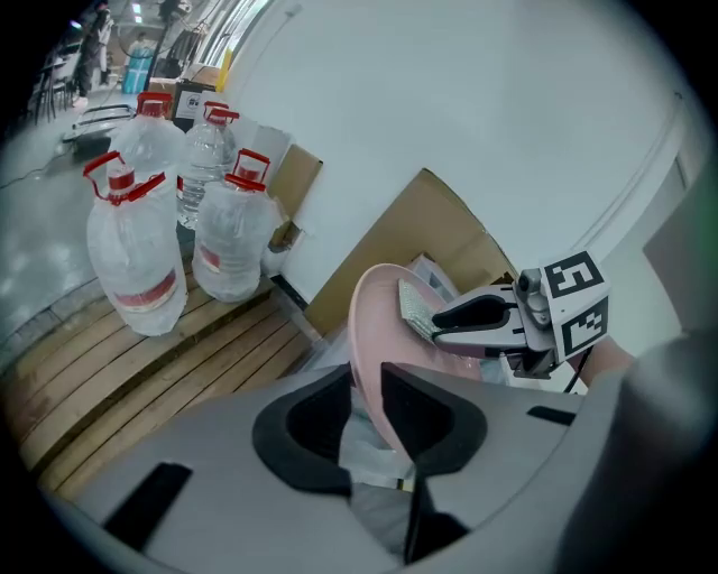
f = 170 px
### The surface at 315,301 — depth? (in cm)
About 93 cm.

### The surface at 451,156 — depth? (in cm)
Approximately 44 cm.

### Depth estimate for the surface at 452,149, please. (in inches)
The depth is 17 in.

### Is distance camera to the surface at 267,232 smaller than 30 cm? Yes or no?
No

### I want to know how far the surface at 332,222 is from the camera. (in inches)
I'd estimate 29 in.

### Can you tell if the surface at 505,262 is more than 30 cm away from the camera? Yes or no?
Yes

